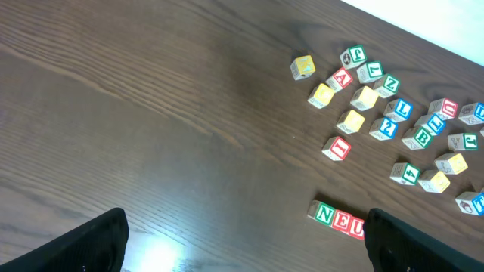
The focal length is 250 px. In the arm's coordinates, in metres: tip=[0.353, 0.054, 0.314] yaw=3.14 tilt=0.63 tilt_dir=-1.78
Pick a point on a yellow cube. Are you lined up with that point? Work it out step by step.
Yellow cube: at (350, 122)
Going straight down, the gripper lands at: (214, 186)
Offset right in the image ~ 0.231 m
Offset up in the image ~ 0.109 m
Image right, in the arm's axes = (cos(yaw), sin(yaw)) = (cos(3.14), sin(3.14)) = (-1.000, 0.002)
Image up, in the arm's axes = (-sin(yaw), cos(yaw)) = (-0.002, -1.000)
Move = offset right * image right + offset up * image up = 0.231 * (-1.000, 0.002) + 0.109 * (-0.002, -1.000) = (-0.231, -0.109) m
New position = tip + move = (0.353, 0.054) + (-0.231, -0.109) = (0.122, -0.055) m
Length of the move = sqrt((-0.231)**2 + (-0.109)**2) = 0.255 m
Lined up (within 0.02 m)? 0.255 >= 0.02, so no
